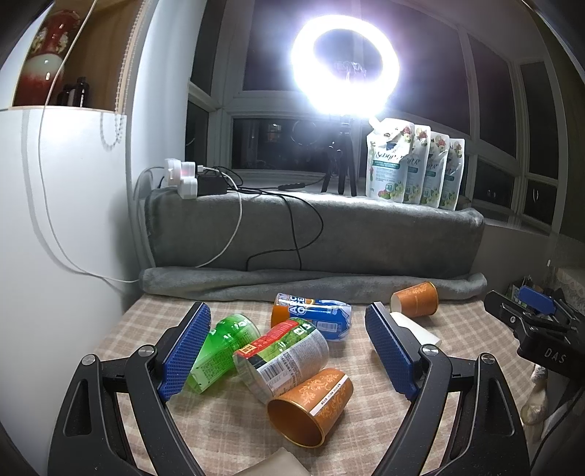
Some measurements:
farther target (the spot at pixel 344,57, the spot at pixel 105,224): The spot at pixel 344,57.
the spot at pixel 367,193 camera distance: 0.567 m.
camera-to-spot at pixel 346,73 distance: 0.418 m.
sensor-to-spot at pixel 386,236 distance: 0.436 m.
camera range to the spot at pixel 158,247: 0.440 m.
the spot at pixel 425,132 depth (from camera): 0.461 m.
